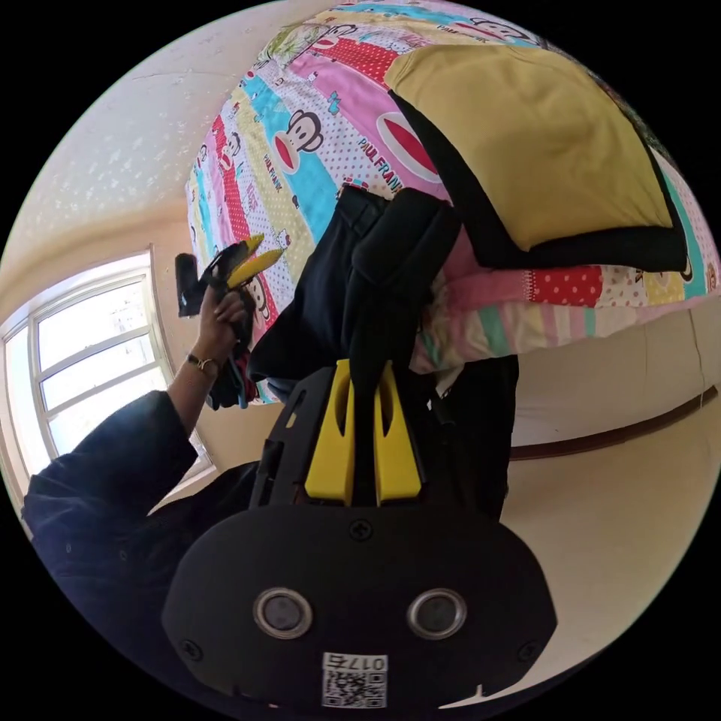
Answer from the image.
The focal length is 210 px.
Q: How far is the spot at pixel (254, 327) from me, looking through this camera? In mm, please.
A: 699 mm.
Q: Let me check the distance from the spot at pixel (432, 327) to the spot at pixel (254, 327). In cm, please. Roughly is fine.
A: 64 cm.
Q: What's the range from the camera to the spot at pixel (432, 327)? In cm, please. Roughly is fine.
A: 30 cm.
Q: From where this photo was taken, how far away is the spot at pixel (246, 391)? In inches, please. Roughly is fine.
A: 33 in.
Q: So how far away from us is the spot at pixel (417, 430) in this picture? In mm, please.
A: 78 mm.
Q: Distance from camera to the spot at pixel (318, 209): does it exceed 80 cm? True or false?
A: False.
